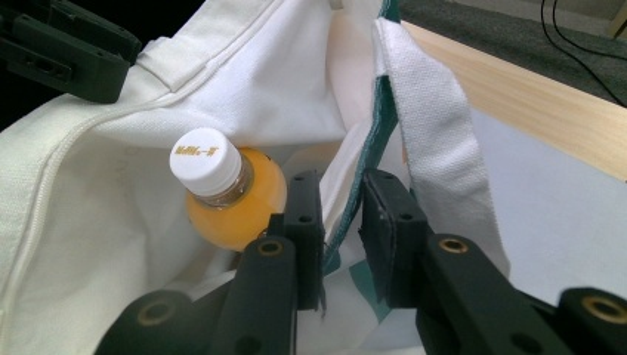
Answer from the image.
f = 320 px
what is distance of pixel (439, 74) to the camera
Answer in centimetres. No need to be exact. I'd estimate 9 cm.
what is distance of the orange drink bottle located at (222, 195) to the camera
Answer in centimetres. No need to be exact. I'd estimate 16 cm.
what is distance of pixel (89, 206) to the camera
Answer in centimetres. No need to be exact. I'd estimate 16 cm.
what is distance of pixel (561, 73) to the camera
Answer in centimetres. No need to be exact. I'd estimate 109 cm.
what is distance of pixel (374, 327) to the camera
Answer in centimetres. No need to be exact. I'd estimate 25 cm.
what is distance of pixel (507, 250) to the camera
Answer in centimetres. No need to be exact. I'd estimate 26 cm.
